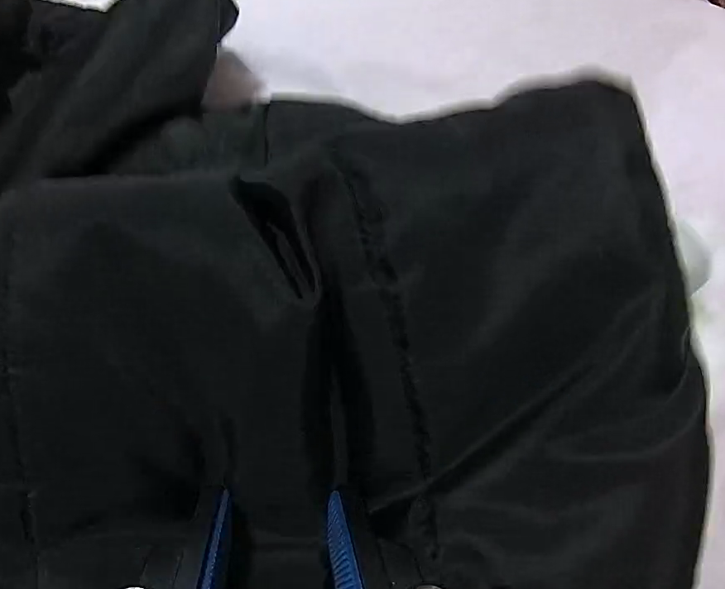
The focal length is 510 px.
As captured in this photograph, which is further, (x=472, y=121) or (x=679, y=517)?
(x=472, y=121)

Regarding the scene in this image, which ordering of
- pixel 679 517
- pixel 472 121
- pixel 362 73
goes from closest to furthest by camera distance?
pixel 679 517
pixel 472 121
pixel 362 73

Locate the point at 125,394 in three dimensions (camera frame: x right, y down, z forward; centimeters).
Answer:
(-5.1, 2.1, 10.1)

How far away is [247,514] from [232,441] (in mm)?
16

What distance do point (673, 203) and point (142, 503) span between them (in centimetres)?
21.5

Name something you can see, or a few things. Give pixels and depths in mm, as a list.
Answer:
- slit pocket (280,235): 126 mm

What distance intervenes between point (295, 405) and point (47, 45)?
38.3 centimetres

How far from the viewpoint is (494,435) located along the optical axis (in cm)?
10.5

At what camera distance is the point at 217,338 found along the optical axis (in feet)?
0.357

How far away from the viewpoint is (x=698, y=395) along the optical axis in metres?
0.108

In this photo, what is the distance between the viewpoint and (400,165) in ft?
0.466

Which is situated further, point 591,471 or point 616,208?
point 616,208

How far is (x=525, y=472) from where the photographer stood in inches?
3.98

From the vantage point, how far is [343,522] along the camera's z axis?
9.1cm

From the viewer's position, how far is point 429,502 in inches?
3.89

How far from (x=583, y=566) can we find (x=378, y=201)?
99 mm

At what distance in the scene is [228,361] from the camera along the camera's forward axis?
10.7cm

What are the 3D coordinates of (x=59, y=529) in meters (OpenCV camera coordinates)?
(-0.064, 0.049, 0.086)
